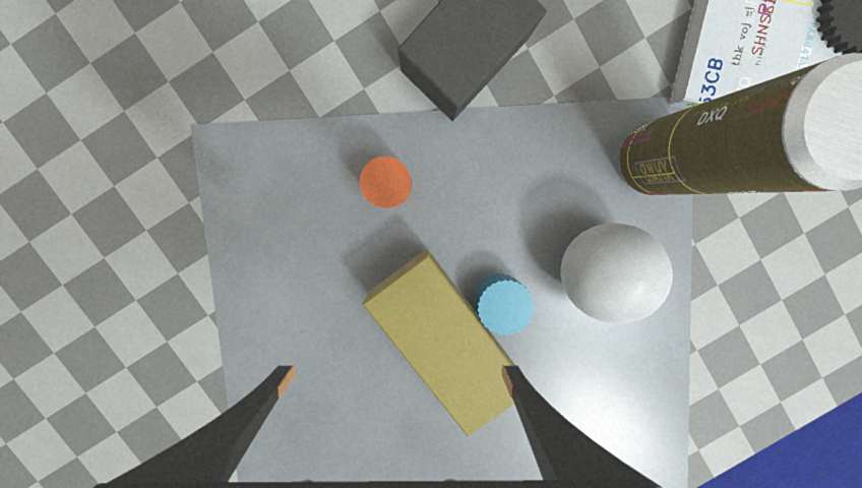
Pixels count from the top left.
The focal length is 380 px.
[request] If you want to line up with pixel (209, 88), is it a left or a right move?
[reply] Left.
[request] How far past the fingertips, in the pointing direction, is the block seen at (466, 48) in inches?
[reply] ~3.4 inches.
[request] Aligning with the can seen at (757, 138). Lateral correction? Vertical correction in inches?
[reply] Right: 6.0 inches and up: 3.9 inches.
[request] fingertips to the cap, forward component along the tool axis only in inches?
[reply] ~3.8 inches.
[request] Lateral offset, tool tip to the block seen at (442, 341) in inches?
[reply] Right: 0.9 inches.
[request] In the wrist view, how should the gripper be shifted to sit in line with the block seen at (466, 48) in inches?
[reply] Right: 1.5 inches and up: 6.3 inches.
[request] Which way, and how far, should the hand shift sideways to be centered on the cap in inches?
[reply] Right: 2.6 inches.
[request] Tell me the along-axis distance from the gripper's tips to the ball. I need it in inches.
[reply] ~2.3 inches.
